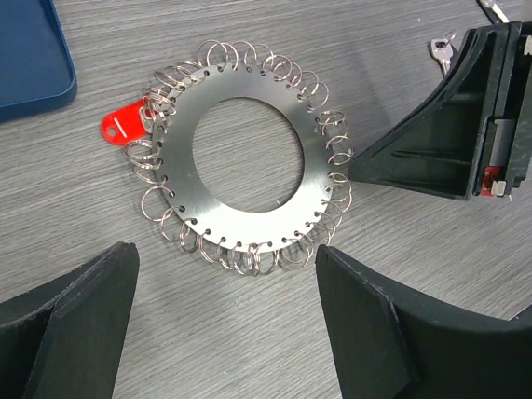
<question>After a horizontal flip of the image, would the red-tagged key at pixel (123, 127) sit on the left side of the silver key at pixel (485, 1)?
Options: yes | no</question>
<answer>no</answer>
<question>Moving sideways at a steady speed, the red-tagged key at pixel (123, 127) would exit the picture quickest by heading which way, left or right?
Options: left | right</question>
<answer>left</answer>
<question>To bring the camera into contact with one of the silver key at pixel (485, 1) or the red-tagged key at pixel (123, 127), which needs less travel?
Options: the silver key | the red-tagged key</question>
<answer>the red-tagged key</answer>
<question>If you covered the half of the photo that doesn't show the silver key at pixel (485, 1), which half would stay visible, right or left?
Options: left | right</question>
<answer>right</answer>
